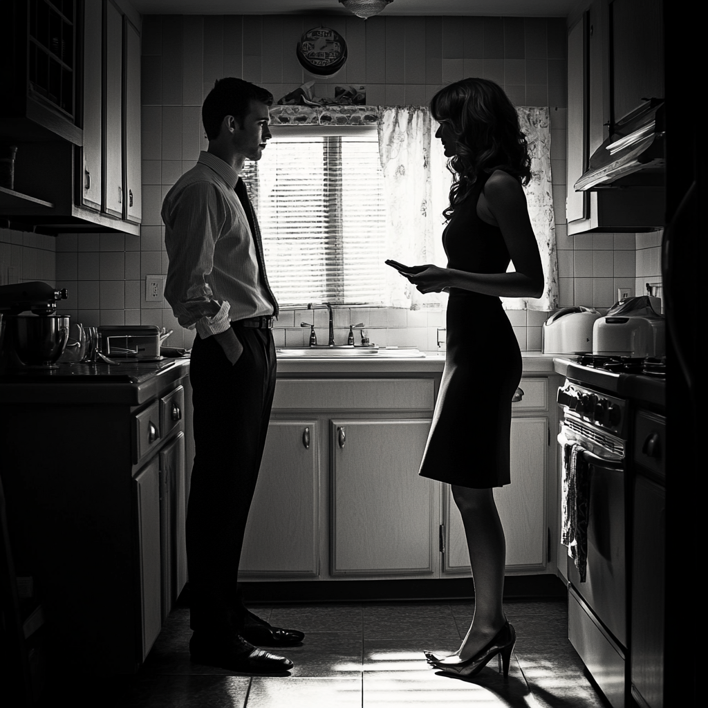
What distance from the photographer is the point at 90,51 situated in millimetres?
2711

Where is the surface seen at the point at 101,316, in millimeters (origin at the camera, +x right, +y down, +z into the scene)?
(-1130, -169, 3471)

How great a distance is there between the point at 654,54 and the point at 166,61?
2063 mm

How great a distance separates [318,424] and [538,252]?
1135 mm

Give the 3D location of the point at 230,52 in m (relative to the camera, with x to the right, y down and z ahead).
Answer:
(-0.55, -1.35, 3.45)

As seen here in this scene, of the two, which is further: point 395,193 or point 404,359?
point 395,193

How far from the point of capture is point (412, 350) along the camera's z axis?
3.40m

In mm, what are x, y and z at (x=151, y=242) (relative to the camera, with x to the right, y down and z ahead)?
(-912, -502, 3479)

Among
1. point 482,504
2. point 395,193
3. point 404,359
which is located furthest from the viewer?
point 395,193

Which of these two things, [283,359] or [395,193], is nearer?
[283,359]

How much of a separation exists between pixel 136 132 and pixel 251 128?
43.7 inches

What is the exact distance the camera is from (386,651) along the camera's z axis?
2469mm

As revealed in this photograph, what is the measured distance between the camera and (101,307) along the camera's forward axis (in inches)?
137

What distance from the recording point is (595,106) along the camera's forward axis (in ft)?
9.99

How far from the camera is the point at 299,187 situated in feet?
11.5

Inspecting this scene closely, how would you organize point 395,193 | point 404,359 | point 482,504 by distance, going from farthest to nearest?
point 395,193 > point 404,359 > point 482,504

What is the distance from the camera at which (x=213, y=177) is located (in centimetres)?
233

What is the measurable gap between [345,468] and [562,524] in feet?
2.96

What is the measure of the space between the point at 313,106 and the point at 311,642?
7.33 feet

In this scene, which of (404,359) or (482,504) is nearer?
(482,504)

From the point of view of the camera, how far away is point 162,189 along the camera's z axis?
3463 millimetres

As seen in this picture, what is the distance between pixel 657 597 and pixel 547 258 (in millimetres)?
1990

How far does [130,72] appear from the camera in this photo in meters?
3.22
